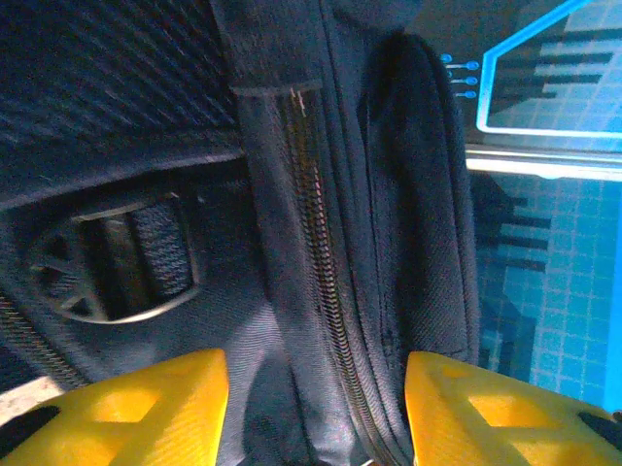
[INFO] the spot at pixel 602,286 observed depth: 675 mm
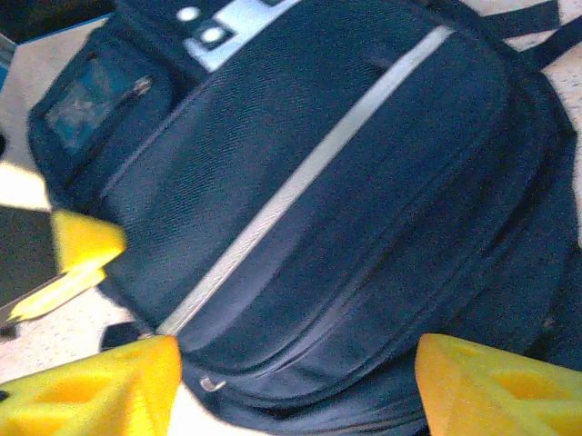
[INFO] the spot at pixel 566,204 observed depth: 190 mm
